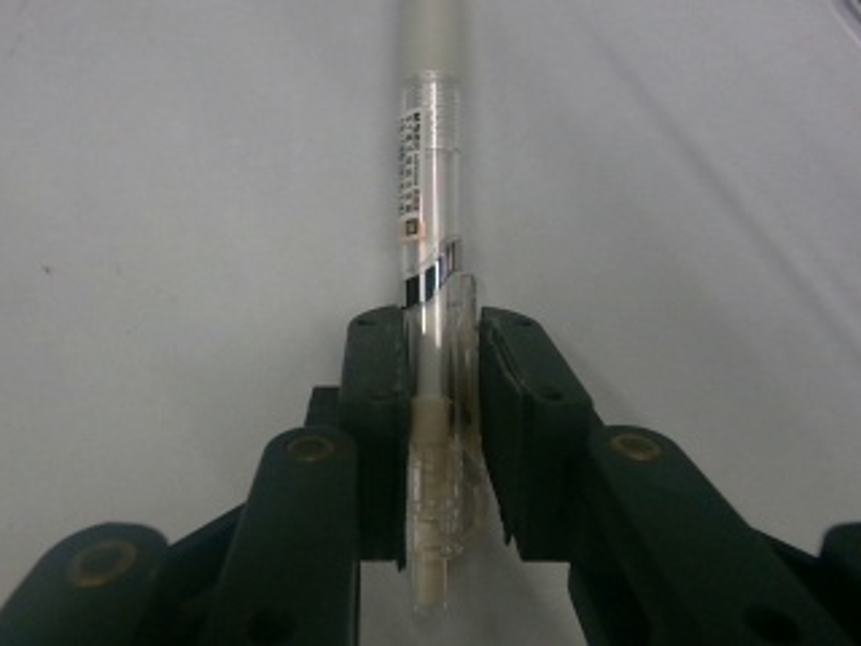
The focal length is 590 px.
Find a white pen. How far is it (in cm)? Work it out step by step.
Position in the image: (442, 510)
Opposite edges: (403, 305), (471, 304)
Apparent size = √((471 − 403)² + (305 − 304)²) = 68 px
Actual size ≈ 1.0 cm
Distance from the camera = focal length × actual size ÷ apparent size = 590 × 1.0 ÷ 68 = 8.7 cm
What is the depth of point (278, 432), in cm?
11.3
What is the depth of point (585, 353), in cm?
11.1
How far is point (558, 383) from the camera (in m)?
0.07
